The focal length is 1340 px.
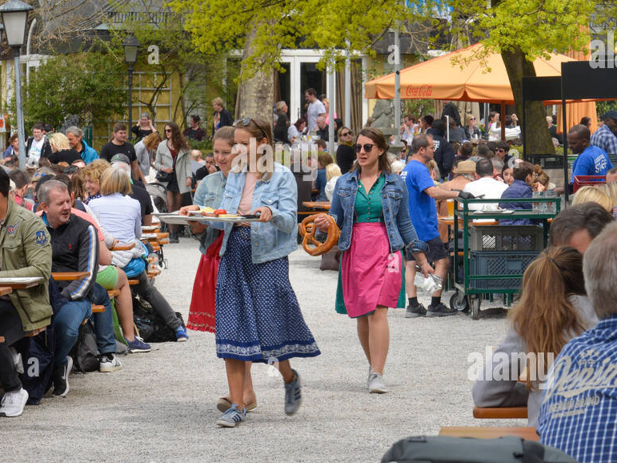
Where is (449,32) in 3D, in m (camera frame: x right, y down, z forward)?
(2.31, -3.27, 21.99)

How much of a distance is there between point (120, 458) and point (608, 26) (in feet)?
45.4

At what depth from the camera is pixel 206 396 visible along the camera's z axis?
9440 mm

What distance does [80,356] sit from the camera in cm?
1046

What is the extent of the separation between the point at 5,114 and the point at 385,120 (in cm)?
1087

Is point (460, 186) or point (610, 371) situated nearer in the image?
point (610, 371)

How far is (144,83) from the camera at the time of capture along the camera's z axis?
119ft

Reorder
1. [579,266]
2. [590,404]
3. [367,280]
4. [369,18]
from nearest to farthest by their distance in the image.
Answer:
[590,404]
[579,266]
[367,280]
[369,18]

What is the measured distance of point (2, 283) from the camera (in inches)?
336

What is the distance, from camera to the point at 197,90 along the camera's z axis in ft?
118

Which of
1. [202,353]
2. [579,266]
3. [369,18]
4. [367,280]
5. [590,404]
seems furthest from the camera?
[369,18]

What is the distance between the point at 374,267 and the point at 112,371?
8.23 feet

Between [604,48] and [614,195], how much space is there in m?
11.2

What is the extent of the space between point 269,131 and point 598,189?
7.90 ft

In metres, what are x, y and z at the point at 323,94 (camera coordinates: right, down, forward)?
(0.46, -4.14, 40.56)

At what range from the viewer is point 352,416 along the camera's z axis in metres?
8.60

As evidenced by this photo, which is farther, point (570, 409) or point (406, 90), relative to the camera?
point (406, 90)

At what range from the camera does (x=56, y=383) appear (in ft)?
31.3

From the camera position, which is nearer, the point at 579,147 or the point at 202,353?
the point at 202,353

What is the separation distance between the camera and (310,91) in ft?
106

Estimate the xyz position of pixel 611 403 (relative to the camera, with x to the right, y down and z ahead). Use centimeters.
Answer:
(80, 45, 356)

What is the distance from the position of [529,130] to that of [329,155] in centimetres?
310

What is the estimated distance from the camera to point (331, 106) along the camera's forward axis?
37014mm
